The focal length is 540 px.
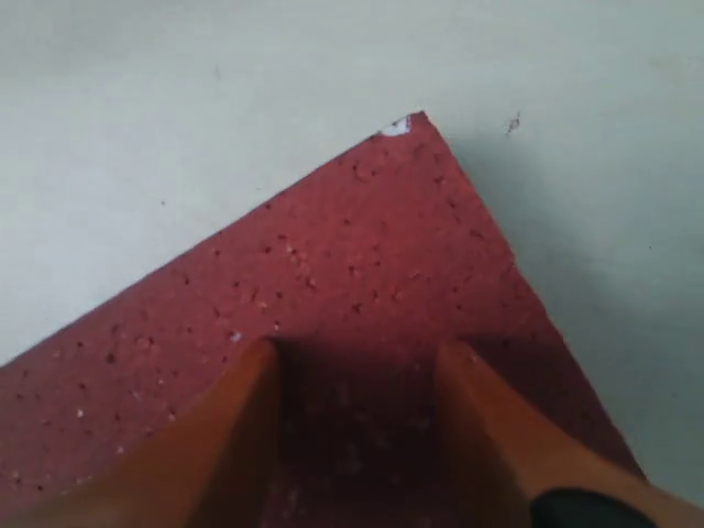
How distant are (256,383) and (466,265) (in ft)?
0.17

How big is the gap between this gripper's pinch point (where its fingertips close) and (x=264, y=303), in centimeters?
2.7

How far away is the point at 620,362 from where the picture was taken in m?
0.18

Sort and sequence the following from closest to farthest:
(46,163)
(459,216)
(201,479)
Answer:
(201,479)
(459,216)
(46,163)

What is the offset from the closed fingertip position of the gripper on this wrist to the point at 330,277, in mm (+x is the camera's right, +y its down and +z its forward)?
(-6, -23, 1)

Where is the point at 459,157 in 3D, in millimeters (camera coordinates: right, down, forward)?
(35, -26, 172)

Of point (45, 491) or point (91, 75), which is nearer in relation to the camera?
point (45, 491)

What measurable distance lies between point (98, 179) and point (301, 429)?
99mm

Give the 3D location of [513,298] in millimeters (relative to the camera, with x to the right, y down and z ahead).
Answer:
(35, 13, 118)

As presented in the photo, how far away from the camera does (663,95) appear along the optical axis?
0.18 m

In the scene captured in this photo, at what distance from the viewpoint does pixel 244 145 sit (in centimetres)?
16.7

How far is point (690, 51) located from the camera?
6.97 inches

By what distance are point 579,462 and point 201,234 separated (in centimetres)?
12.5

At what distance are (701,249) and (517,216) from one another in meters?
0.06

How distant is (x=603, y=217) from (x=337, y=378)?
0.11 m

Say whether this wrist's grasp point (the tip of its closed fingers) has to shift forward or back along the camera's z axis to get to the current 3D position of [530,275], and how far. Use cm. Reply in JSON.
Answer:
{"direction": "forward", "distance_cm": 5.4}

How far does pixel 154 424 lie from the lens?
123 mm

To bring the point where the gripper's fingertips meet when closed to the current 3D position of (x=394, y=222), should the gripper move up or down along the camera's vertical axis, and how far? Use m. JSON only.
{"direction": "up", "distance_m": 0.036}

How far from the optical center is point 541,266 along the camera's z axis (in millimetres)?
174

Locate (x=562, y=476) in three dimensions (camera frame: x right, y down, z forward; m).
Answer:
(0.026, 0.029, 0.068)

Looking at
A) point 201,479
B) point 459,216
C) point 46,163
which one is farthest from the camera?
point 46,163

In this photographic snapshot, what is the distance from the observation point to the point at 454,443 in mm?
100

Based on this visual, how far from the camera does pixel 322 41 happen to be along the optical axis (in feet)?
0.55

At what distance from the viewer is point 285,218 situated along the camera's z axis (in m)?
0.12

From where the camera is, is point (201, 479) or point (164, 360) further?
point (164, 360)

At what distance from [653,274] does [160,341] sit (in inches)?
5.96
